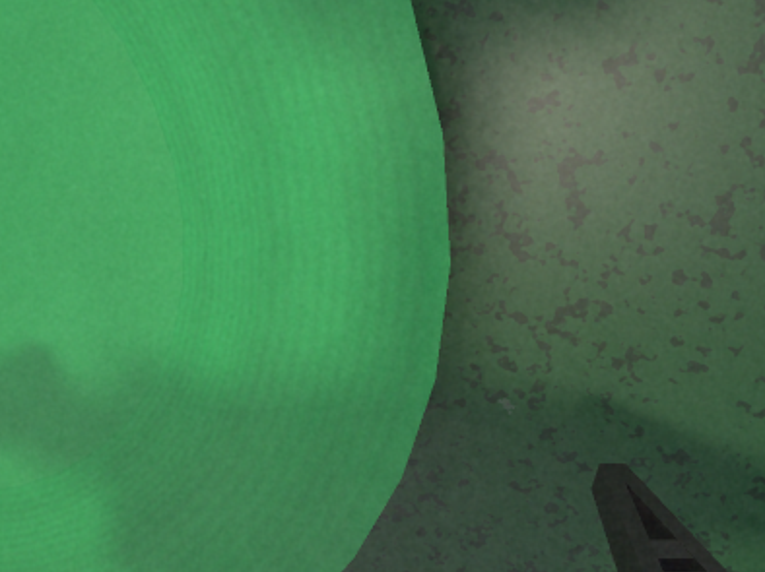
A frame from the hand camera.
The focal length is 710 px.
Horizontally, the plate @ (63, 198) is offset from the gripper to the left.
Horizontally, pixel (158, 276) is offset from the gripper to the left.
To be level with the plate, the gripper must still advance 4.4 cm.
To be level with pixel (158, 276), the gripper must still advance 3.6 cm.
